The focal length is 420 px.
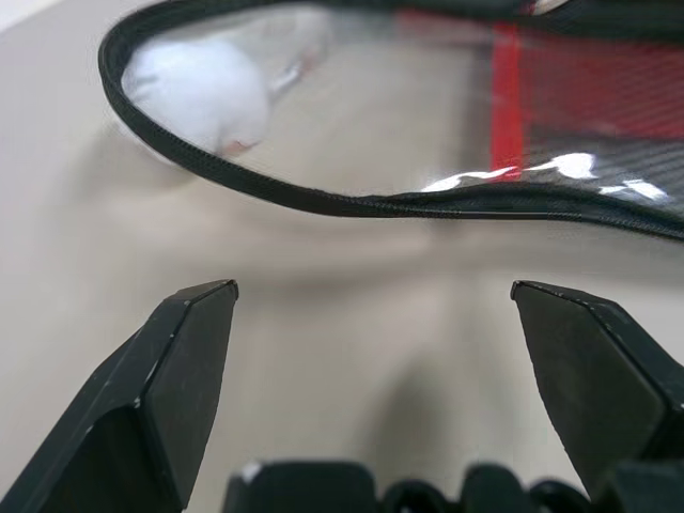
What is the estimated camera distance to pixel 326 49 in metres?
0.239

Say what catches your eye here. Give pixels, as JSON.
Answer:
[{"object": "case", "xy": [353, 197]}]

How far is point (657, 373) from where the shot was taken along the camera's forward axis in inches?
2.39

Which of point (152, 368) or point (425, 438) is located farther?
point (425, 438)

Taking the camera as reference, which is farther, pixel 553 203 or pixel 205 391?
pixel 553 203

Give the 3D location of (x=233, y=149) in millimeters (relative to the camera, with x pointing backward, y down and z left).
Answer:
(-187, -48, 48)

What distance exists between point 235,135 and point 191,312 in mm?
136

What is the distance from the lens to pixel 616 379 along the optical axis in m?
0.066

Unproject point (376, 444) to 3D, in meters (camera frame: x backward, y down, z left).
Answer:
(-0.114, 0.050, -0.009)

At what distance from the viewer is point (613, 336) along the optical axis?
0.068m

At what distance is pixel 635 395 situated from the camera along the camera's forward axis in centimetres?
6.2

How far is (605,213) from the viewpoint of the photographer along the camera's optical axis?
0.131m

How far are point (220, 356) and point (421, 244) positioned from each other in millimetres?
88

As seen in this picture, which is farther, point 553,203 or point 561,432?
point 553,203

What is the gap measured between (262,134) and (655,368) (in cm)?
17.5

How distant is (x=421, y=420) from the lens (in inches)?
4.55

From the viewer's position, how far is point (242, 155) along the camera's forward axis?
189 mm

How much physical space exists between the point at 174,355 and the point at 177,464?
17mm
